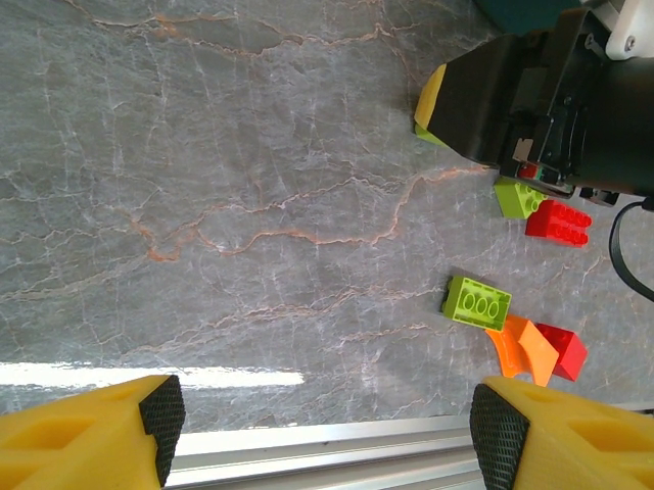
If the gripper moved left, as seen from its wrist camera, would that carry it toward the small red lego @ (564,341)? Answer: no
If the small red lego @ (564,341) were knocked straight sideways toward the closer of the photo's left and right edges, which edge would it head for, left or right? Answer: right
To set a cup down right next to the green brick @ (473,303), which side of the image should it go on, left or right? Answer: right
